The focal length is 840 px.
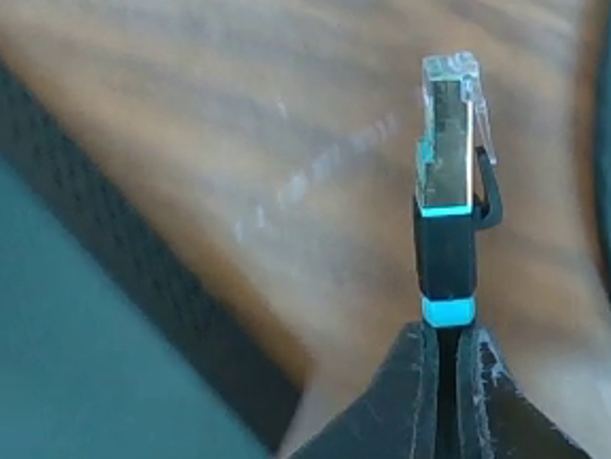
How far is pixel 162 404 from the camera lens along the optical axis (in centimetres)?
14.7

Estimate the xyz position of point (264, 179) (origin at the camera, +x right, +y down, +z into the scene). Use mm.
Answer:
(-7, -9, 159)

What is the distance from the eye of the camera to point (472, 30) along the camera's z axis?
144mm

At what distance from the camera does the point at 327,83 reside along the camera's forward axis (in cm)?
15.2

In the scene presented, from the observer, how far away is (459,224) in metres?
0.128

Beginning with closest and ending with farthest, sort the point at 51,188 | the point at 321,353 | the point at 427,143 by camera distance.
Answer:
the point at 427,143
the point at 51,188
the point at 321,353

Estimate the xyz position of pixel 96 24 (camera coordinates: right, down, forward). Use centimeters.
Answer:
(-3.6, -3.6, 15.7)

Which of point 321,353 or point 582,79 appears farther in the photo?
point 321,353

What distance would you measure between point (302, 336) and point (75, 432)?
1.71 inches

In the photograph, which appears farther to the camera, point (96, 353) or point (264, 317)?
point (264, 317)

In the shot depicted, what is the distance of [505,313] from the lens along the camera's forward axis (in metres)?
0.157

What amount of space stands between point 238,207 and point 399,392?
0.210ft

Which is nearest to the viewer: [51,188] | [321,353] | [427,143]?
[427,143]

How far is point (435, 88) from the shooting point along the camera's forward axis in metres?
0.124

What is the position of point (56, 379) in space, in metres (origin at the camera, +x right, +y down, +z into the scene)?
(-0.041, 0.025, 0.149)

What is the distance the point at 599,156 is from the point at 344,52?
4.8cm

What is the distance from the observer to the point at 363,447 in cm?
9.0

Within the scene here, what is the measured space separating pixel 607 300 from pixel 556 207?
0.069ft

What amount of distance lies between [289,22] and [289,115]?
0.054 ft

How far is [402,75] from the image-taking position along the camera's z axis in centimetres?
14.9

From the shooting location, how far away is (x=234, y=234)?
163 millimetres

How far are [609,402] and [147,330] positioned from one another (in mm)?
88

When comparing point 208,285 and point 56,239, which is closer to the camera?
point 56,239
